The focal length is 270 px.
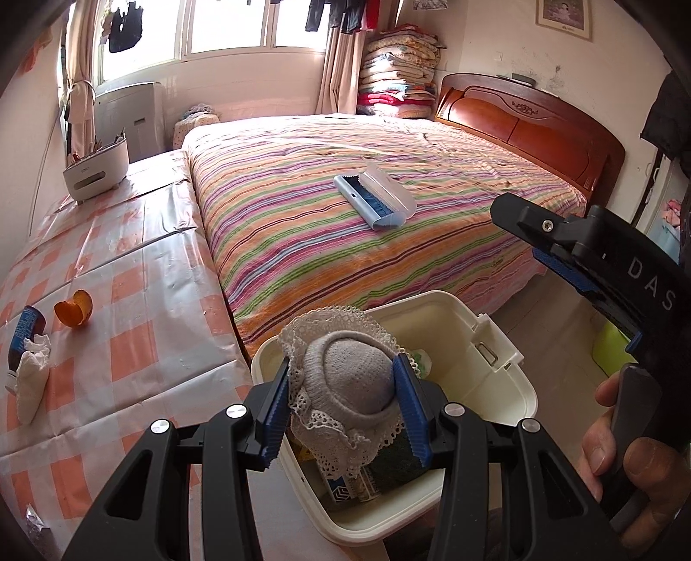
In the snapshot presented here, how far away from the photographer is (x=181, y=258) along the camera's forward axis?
284 millimetres

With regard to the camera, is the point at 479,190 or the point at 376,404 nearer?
the point at 376,404

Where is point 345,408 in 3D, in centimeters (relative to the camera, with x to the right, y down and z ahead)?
(0.0, 4.5, 9.8)

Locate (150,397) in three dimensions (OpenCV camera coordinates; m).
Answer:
(-0.158, 0.084, 0.160)

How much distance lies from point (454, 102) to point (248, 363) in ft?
8.31

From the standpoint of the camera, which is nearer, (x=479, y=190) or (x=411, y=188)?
(x=411, y=188)

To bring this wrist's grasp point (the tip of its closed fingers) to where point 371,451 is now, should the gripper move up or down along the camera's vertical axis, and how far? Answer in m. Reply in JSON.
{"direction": "down", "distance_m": 0.033}

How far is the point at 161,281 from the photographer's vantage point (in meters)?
0.25

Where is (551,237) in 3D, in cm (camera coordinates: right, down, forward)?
(8.2, -2.2, 8.0)

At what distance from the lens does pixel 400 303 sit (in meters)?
0.25

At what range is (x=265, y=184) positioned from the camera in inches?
17.32

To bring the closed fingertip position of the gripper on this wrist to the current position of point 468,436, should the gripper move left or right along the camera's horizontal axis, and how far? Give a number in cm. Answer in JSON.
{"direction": "right", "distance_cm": 3.4}

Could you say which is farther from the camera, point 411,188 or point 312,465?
point 411,188

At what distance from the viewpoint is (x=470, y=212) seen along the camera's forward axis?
0.45 meters

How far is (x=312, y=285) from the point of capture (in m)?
0.28

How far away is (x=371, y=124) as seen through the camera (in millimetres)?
1149

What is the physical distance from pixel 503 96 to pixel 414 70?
874 mm

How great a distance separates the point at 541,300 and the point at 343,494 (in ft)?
4.48

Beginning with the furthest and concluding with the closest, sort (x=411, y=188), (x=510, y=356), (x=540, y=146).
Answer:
(x=540, y=146) → (x=411, y=188) → (x=510, y=356)

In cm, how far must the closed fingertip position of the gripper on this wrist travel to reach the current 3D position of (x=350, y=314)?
2.5

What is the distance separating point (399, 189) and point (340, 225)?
0.335ft

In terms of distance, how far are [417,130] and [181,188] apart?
129.2 centimetres

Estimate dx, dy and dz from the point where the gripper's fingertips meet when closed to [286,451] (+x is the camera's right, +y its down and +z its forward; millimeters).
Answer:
(-37, 66, 15)

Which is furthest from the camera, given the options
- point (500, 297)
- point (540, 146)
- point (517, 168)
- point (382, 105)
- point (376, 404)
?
point (382, 105)

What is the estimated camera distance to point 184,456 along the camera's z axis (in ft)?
0.19

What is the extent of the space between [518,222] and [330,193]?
0.36 m

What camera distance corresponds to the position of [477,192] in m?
0.54
